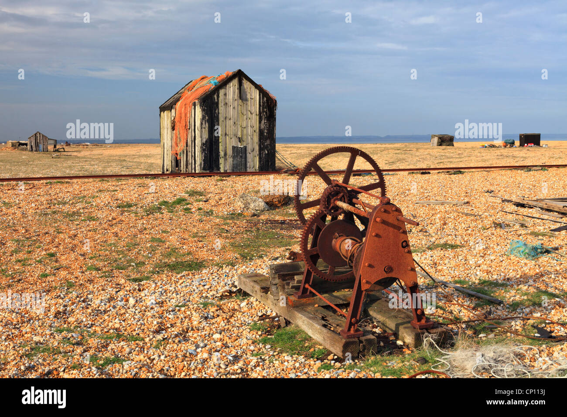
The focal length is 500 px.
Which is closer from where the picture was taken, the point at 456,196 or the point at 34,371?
the point at 34,371

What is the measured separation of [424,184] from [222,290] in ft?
35.8

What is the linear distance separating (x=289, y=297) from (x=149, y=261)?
4.06m

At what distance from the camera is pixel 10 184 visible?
15.9m

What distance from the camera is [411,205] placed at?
14211 millimetres

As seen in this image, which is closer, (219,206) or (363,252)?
(363,252)

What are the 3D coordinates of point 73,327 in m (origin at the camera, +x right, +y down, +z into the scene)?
(-2.94, 1.67, 6.95)

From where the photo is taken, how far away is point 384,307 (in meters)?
7.00

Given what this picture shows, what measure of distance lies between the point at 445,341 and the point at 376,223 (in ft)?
6.00

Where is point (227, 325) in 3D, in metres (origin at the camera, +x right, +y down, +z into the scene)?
(-0.80, 1.68, 7.13)

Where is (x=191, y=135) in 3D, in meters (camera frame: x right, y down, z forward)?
(-3.77, -2.97, 20.31)

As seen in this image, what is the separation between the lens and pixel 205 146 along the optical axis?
20078 mm

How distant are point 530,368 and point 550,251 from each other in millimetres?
5072

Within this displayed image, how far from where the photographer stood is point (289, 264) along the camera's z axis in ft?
25.2

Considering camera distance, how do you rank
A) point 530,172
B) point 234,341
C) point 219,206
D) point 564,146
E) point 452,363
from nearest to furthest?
point 452,363
point 234,341
point 219,206
point 530,172
point 564,146

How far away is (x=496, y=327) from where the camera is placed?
22.1 feet

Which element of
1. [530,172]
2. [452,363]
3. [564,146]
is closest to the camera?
[452,363]

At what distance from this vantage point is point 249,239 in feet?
38.2

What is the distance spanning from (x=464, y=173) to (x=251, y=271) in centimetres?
1348

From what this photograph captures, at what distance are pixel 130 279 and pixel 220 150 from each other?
39.0 ft

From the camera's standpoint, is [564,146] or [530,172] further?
[564,146]

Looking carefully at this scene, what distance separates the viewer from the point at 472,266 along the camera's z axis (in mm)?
9164

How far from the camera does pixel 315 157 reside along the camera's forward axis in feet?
22.9
